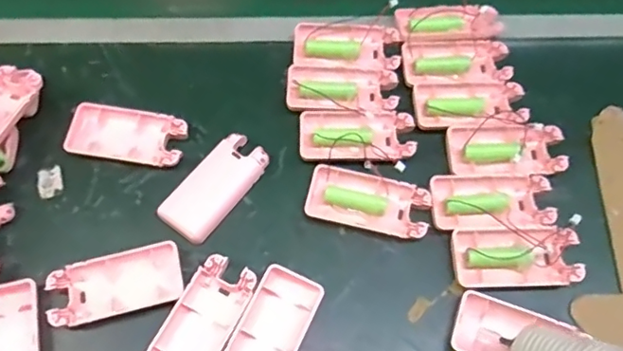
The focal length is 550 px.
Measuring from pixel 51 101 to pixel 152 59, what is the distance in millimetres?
96

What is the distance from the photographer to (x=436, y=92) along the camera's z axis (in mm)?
484

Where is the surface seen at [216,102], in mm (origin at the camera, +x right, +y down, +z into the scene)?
(-86, -65, 497)

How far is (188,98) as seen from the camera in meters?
0.50

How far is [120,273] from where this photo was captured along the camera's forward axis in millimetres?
415

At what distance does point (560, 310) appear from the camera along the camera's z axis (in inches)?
16.29

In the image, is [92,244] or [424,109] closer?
[92,244]

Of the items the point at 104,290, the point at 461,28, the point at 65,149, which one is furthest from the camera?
the point at 461,28

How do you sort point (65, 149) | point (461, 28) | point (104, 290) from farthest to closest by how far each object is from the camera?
point (461, 28)
point (65, 149)
point (104, 290)

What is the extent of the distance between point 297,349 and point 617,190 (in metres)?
0.29

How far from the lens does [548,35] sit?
507mm

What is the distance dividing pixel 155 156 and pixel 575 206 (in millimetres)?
346

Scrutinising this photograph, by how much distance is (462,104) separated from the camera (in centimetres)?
47.8

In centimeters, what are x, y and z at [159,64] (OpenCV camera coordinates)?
(-14.0, -10.2, 50.7)

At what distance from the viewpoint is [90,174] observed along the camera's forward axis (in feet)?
1.49

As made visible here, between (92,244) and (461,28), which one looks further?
(461,28)

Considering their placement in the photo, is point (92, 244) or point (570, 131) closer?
point (92, 244)

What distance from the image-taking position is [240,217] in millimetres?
440

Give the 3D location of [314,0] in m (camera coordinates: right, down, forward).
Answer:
(0.003, -0.183, 0.577)

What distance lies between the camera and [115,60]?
0.50 meters

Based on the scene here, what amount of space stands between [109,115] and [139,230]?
0.349ft

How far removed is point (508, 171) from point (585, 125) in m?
0.09

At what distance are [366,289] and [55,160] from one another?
27.8cm
